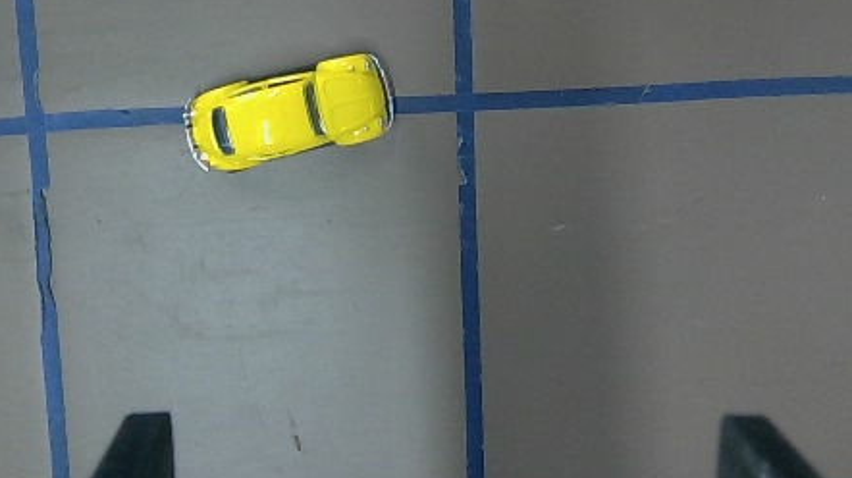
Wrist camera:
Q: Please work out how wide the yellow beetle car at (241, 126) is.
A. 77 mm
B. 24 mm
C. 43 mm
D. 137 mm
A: C.
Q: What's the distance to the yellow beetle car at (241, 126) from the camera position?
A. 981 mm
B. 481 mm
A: B.
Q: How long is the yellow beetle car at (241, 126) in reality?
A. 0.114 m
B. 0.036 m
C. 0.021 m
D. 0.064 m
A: A.
